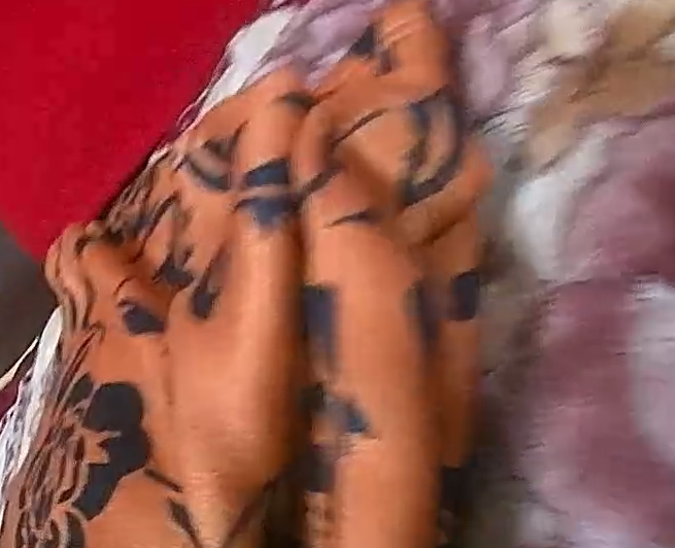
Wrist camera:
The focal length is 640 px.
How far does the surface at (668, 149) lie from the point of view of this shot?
109 millimetres.
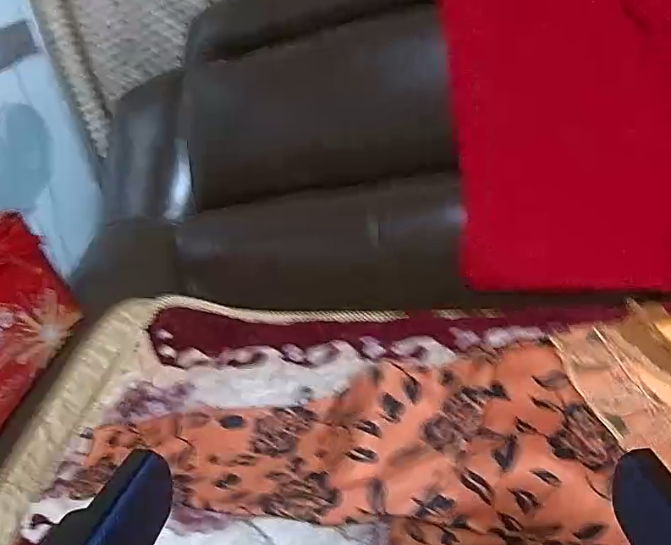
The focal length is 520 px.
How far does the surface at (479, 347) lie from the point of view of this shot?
460 millimetres.
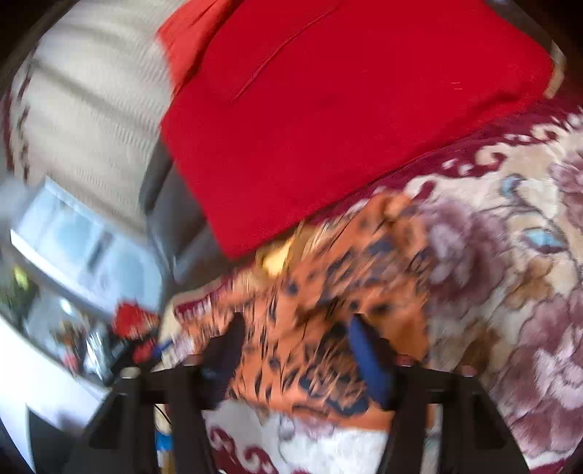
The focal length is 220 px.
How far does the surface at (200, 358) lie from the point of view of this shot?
74 millimetres.
